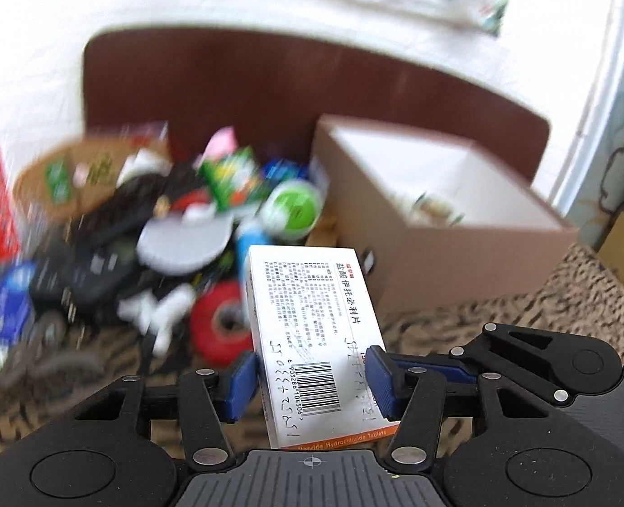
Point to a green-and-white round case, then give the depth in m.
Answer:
(294, 205), 0.370 m

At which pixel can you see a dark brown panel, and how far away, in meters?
(251, 83), 0.410 meters

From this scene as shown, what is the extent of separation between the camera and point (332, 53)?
0.412 metres

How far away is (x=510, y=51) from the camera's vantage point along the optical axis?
1.618ft

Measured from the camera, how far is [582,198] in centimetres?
82.6

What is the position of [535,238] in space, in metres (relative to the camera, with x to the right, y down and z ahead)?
(0.255, -0.022, 0.325)

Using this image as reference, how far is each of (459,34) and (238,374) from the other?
61.6 cm

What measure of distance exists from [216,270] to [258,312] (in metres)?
0.164

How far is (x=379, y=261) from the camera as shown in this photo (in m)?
0.314

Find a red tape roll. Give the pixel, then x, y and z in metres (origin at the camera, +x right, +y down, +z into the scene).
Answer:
(224, 327), at (-0.075, 0.062, 0.276)

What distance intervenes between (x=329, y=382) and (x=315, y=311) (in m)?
0.035

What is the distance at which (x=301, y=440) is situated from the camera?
125 millimetres

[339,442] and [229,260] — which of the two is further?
[229,260]

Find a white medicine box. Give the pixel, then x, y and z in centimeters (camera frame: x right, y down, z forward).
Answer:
[314, 314], at (0.1, 2.9, 15.9)

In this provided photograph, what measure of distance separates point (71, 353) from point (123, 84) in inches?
13.61

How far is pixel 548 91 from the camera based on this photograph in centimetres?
57.1

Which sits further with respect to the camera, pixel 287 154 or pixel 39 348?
pixel 287 154

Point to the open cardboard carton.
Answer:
[454,259]

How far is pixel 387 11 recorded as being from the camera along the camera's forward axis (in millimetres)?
409

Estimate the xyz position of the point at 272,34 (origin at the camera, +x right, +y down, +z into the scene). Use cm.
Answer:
(-5.1, -29.1, 37.7)

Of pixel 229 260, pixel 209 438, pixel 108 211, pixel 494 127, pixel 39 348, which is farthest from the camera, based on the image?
pixel 494 127

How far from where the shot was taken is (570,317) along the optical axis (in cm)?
40.0
